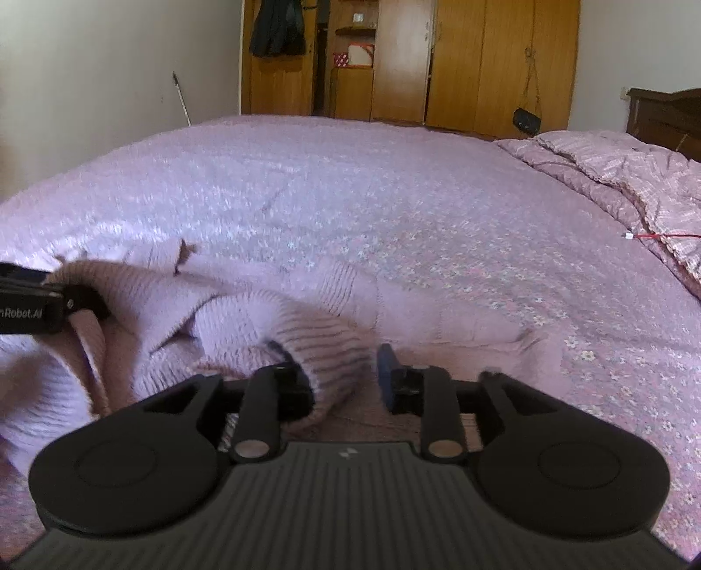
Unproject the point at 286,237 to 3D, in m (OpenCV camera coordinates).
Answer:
(-0.068, -0.041, 0.333)

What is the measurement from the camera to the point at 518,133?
222.2 cm

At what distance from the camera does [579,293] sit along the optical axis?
0.929 ft

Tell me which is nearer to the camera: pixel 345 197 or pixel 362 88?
pixel 345 197

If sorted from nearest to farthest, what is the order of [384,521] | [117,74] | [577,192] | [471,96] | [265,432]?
[384,521] → [265,432] → [577,192] → [117,74] → [471,96]

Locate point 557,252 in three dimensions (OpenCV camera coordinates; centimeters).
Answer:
(26.3, -3.2, 35.9)

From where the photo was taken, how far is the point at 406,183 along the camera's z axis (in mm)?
529

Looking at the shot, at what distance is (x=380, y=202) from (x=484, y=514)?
1.397 ft

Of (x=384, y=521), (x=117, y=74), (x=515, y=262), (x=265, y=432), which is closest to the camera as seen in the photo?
(x=384, y=521)

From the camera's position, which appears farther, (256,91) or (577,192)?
(256,91)

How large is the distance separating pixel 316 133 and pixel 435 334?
0.852 metres

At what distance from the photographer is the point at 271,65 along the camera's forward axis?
270.4cm

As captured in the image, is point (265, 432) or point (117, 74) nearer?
point (265, 432)

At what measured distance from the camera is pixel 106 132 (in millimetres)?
1524

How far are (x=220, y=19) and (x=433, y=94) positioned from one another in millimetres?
2169

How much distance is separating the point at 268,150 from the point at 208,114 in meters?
2.539

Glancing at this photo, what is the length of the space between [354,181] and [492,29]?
2443mm

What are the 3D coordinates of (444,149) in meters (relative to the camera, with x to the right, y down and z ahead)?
(0.261, -0.364, 0.856)

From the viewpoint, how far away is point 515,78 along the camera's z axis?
1.988 meters

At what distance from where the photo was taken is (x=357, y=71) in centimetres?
234.7

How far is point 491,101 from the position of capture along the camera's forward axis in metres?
2.135

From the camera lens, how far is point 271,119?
1.224 m

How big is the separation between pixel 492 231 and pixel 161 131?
2.593 meters
